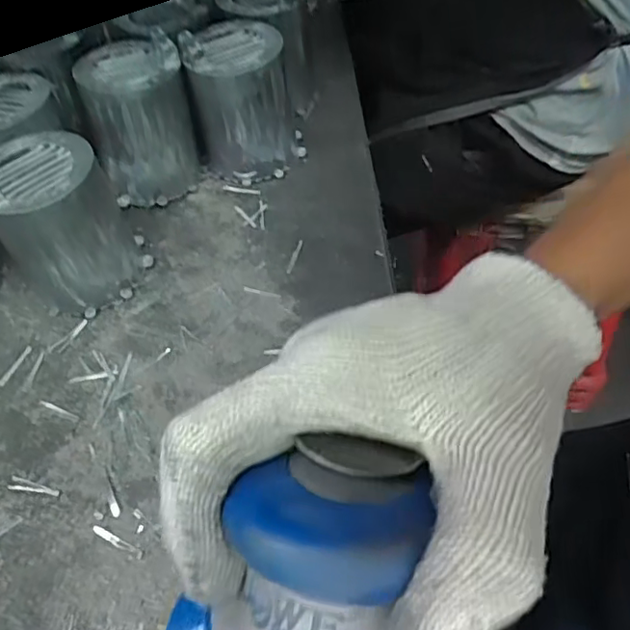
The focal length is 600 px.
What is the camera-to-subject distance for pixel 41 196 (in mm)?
399

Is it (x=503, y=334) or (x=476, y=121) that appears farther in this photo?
(x=476, y=121)

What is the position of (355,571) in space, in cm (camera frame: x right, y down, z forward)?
(1.0, 6.4, 15.0)

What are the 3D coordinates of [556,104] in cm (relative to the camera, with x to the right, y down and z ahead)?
(30.0, -26.2, 74.4)

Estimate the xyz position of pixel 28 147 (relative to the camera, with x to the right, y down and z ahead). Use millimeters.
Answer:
(-211, -123, 440)

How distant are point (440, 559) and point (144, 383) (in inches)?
13.08

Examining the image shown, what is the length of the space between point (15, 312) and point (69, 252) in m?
0.09

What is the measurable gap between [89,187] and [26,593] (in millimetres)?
263

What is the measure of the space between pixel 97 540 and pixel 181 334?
158 mm

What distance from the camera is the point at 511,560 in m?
0.14

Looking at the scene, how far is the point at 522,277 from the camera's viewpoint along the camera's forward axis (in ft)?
0.71

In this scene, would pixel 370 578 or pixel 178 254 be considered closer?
pixel 370 578

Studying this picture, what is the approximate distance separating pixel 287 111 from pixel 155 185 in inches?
5.47

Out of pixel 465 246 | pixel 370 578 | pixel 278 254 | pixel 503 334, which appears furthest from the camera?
pixel 465 246

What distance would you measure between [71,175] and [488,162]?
1.789 feet

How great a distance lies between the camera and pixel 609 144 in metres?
0.79

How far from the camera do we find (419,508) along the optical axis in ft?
0.54

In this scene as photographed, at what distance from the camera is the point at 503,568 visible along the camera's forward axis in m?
0.14

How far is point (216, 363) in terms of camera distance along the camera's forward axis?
0.45m

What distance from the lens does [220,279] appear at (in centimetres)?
49.8

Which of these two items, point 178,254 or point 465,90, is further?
point 465,90

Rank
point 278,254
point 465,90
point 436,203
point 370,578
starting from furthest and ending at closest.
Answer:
point 436,203
point 465,90
point 278,254
point 370,578

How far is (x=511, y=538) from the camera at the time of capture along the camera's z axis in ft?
0.47
